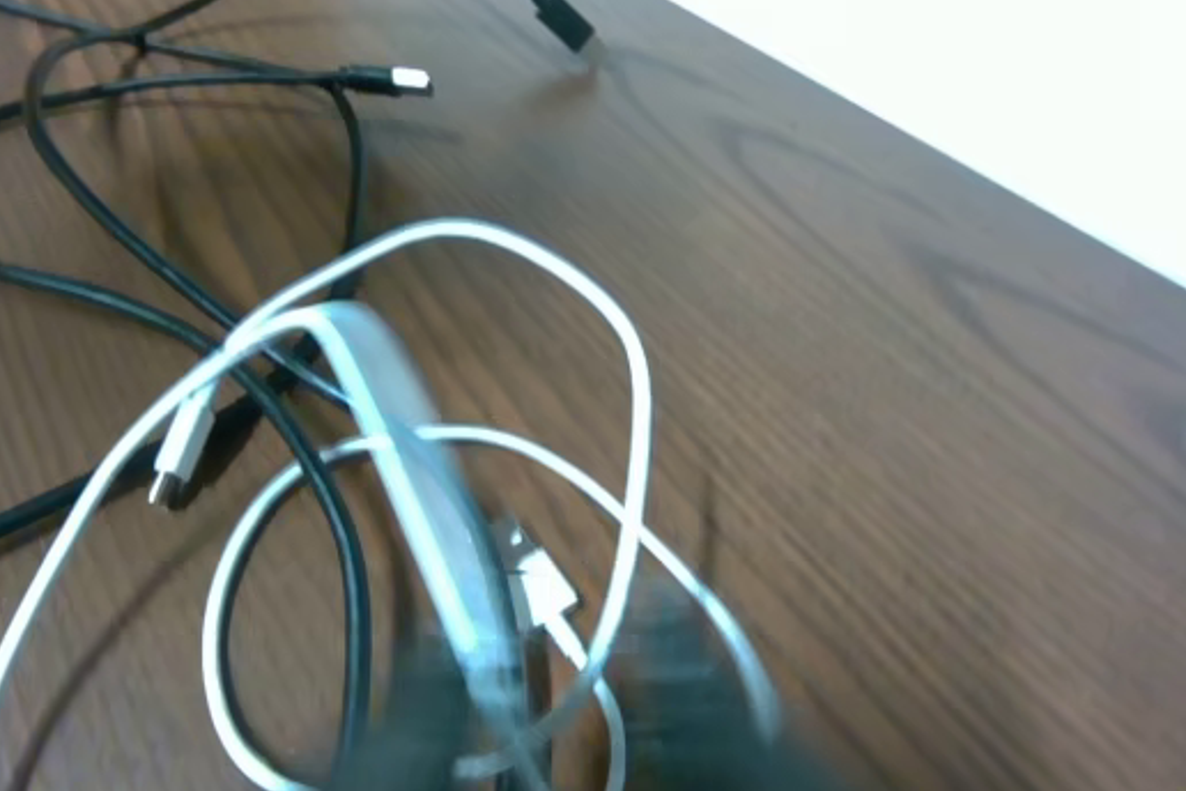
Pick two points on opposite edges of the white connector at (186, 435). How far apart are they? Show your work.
Actual size ≈ 2.8 cm
Edge pixels: (158, 503), (207, 387)
Apparent size = √((207 − 158)² + (503 − 387)²) = 126 px
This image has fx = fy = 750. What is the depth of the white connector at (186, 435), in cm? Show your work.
Depth = focal length × actual size ÷ apparent size = 750 × 2.8 ÷ 126 = 16.7 cm
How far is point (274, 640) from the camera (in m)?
0.15
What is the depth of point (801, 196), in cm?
31.5
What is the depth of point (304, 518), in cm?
16.9
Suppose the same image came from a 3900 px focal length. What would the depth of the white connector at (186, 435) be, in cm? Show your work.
Depth = focal length × actual size ÷ apparent size = 3900 × 2.8 ÷ 126 = 86.7 cm
